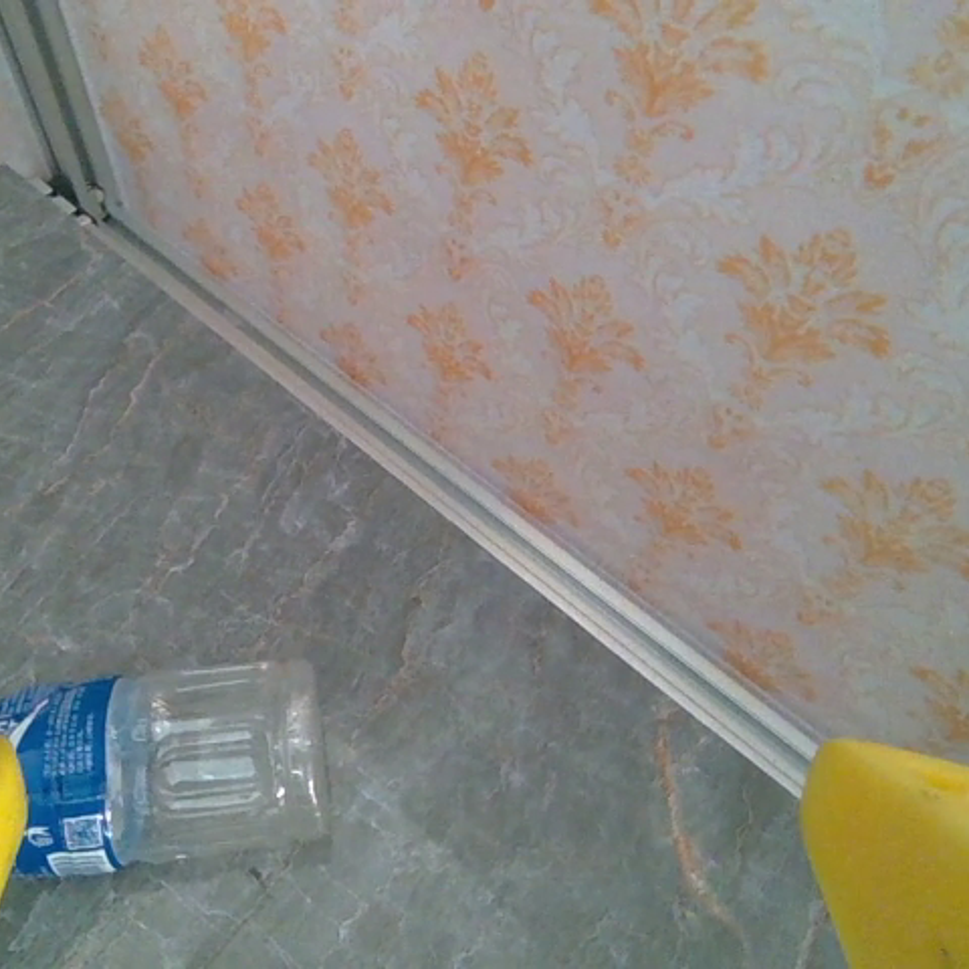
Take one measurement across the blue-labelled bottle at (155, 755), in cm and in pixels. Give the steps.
Real span ≈ 6.4 cm
Endpoints: (144, 676), (171, 860)
Span in the image = √((171 - 144)² + (860 - 676)²) = 186 px
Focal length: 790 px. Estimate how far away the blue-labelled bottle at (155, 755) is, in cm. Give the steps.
Distance from the camera = focal length · real span / span in the image = 790 · 6.4 / 186 = 27.2 cm
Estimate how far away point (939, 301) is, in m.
0.226
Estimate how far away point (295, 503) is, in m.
0.395
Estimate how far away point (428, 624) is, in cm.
36.1
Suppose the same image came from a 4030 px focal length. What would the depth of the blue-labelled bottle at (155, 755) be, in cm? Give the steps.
Distance from the camera = focal length · real span / span in the image = 4030 · 6.4 / 186 = 138.7 cm
